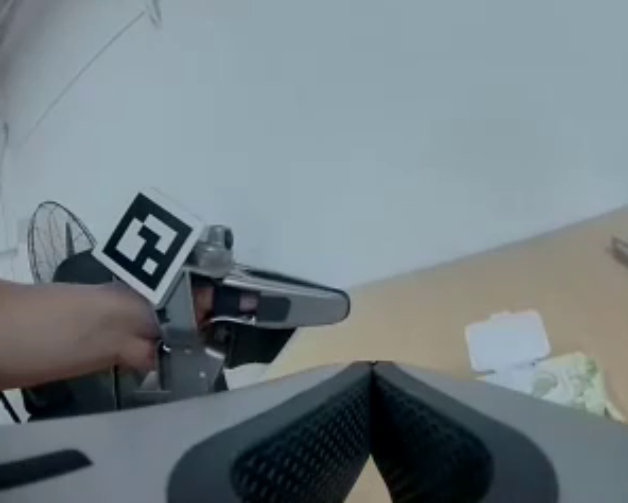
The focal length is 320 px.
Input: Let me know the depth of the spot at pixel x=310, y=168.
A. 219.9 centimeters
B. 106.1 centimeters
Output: B
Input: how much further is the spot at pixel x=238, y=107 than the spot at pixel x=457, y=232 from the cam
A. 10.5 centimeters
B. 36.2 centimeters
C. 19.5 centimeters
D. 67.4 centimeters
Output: C
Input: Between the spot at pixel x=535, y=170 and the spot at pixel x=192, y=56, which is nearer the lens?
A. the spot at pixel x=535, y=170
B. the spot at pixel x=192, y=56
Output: A
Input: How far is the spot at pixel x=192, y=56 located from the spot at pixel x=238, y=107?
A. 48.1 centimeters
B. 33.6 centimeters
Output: B
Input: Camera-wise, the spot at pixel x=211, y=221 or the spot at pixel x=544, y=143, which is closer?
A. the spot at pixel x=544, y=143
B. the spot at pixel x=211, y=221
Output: A
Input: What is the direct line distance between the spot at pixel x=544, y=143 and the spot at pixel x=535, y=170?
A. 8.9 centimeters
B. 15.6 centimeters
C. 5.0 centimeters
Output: A
